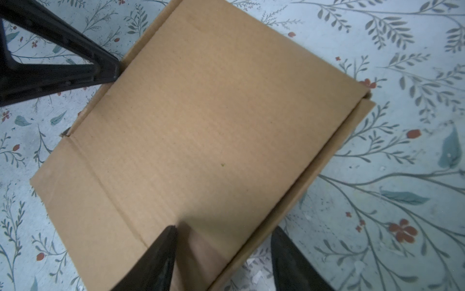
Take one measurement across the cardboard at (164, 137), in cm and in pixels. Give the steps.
Real size ≈ 15.6 cm
Edge pixels: (101, 87), (275, 226)
Size in the image = √((275 − 101)² + (226 − 87)²) = 223 px
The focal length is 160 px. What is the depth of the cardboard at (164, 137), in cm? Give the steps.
Depth = focal length × real size ÷ size in the image = 160 × 15.6 ÷ 223 = 11.2 cm
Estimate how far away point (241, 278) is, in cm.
13.2
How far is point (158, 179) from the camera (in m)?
0.10
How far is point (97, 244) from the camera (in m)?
0.11
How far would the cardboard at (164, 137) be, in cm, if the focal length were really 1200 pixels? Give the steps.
Depth = focal length × real size ÷ size in the image = 1200 × 15.6 ÷ 223 = 83.9 cm
